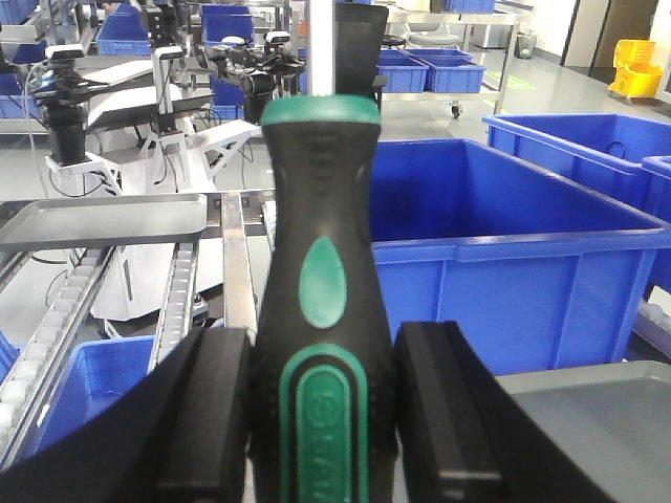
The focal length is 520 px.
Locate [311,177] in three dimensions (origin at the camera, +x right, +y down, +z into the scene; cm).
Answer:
(-0.2, -1.0, 10.2)

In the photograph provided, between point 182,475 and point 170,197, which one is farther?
point 170,197

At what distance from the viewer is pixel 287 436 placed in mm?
96

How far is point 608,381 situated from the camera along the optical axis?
0.54 meters

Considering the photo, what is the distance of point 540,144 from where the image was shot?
963mm

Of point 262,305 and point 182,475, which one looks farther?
point 262,305

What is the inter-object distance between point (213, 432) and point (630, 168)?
0.82 meters

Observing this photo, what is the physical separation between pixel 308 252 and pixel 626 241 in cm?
48.1

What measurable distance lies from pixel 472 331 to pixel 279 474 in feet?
1.45

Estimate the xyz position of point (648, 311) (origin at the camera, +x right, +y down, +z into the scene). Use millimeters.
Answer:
(442, 113, 710)

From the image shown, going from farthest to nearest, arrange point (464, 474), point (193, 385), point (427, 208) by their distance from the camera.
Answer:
point (427, 208) > point (193, 385) > point (464, 474)

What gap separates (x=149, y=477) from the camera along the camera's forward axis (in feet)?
0.23

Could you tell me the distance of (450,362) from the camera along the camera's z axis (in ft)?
0.32

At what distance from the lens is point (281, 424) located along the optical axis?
9.6cm

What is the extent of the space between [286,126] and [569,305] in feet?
1.61

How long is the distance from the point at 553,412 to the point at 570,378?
5.6cm

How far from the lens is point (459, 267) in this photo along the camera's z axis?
47.5cm

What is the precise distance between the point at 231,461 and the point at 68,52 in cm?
100.3

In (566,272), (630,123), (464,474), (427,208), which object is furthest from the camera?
(630,123)

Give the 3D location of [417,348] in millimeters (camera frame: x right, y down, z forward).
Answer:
(18, 23, 101)

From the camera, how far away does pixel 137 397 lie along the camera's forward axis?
84mm

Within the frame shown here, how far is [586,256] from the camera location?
49.4 cm

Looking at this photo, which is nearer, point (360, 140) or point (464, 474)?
point (464, 474)
